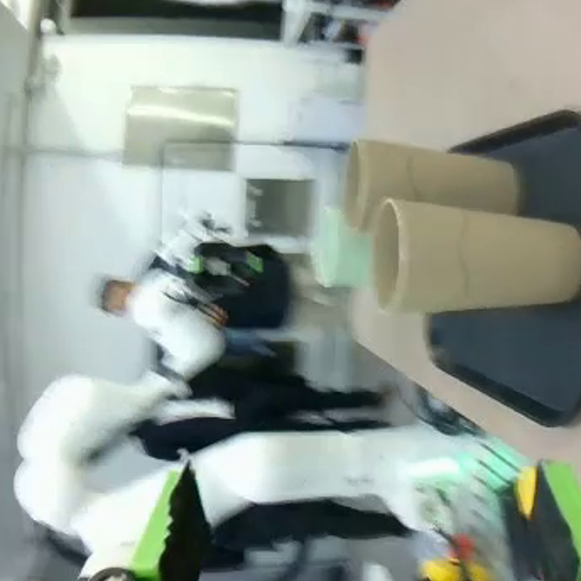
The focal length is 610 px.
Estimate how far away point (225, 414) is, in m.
3.197
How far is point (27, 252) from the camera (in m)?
3.854
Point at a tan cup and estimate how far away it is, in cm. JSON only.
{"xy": [443, 257], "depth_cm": 41.6}
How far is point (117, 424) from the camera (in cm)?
99.7
